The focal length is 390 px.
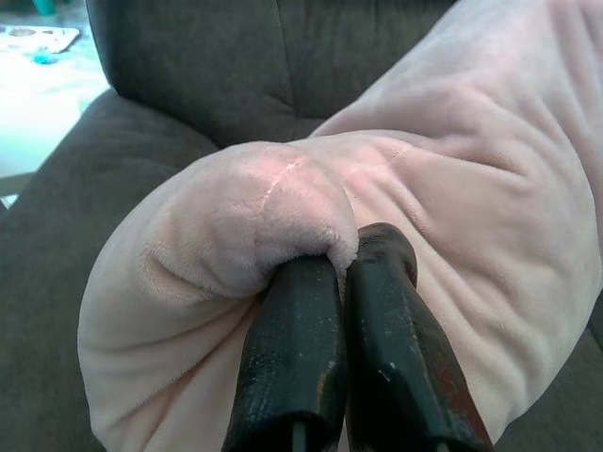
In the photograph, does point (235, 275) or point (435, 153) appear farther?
point (435, 153)

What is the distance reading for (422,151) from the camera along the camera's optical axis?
0.133m

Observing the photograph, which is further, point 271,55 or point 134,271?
point 271,55

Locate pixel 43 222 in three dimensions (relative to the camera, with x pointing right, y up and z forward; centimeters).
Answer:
(-26.9, -0.2, 38.5)

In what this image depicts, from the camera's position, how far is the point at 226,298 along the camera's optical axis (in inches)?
3.40

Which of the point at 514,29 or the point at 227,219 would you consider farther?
the point at 514,29

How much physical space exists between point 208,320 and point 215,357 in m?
0.017

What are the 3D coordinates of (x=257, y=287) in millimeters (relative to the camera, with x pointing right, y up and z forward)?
(-10, -14, 80)

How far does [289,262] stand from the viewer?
0.073 meters

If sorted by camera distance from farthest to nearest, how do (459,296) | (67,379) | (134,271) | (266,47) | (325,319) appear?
(266,47) > (67,379) > (459,296) > (134,271) > (325,319)

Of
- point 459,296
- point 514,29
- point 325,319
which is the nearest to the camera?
point 325,319

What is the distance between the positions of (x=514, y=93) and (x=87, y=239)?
384mm

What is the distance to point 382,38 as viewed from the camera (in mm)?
604

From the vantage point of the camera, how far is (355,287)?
0.229 feet

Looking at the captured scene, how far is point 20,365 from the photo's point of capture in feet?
0.921

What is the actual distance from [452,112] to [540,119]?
0.114ft

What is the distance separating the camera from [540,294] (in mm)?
124

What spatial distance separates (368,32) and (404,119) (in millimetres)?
512

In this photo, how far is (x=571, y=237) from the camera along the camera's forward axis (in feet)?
0.432

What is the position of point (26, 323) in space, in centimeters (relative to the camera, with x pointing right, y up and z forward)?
(-22.6, -8.3, 30.4)

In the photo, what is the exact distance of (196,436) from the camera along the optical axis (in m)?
0.112

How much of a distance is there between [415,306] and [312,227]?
23mm

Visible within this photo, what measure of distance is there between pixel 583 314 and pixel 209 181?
0.139 m
